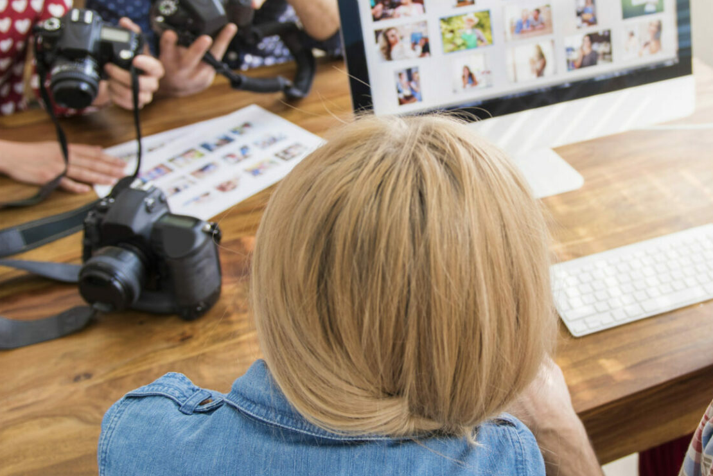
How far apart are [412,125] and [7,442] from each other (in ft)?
2.03

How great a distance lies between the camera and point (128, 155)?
1.55 meters

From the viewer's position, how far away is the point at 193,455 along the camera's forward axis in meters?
0.80

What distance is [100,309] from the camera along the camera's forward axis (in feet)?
4.03

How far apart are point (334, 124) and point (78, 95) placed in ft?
1.38

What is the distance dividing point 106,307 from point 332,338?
53cm

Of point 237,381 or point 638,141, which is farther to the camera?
point 638,141

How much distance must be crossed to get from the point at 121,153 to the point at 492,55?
65 cm

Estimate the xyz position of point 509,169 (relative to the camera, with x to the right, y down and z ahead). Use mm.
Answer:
(139, -62, 792)

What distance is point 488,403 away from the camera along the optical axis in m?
0.80

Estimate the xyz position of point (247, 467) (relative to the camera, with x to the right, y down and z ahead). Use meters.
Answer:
(-0.09, 0.19, 0.79)

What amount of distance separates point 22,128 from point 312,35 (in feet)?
1.96

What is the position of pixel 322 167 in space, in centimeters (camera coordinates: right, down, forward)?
(-3, -6, 78)

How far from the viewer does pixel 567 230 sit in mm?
1330

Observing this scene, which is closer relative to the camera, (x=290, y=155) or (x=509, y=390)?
(x=509, y=390)

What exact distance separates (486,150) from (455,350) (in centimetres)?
18

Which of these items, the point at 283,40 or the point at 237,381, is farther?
the point at 283,40

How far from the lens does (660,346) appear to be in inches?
44.5

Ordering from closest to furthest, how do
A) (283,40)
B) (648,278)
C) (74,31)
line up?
(648,278) < (74,31) < (283,40)

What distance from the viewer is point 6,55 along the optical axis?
185 centimetres

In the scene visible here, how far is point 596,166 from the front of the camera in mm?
1471

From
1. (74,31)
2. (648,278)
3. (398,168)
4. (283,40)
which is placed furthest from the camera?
(283,40)

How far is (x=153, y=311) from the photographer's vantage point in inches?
48.9
